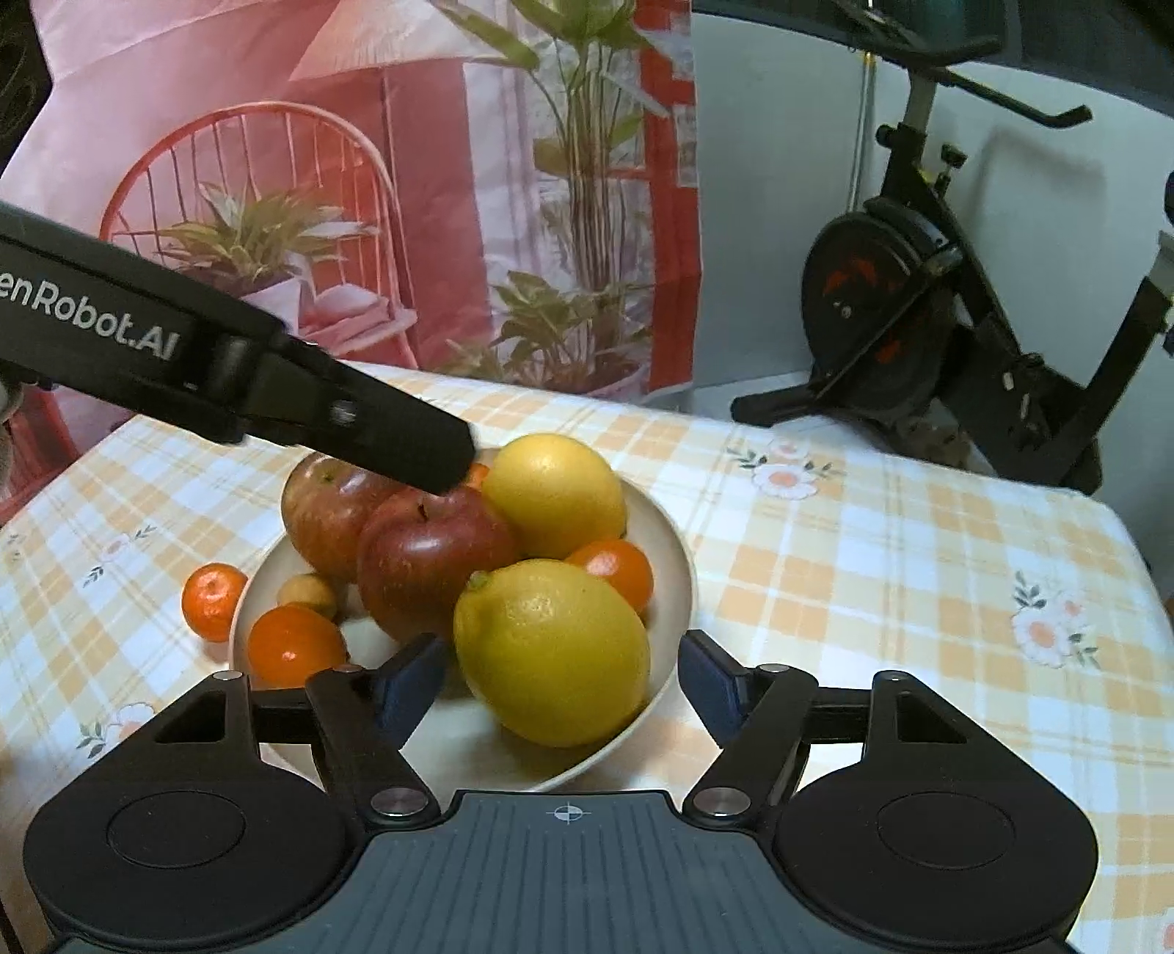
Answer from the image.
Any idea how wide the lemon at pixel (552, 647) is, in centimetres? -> 5.6 centimetres.
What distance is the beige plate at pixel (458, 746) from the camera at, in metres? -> 0.181 metres.
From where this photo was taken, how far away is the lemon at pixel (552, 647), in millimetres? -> 149 millimetres.
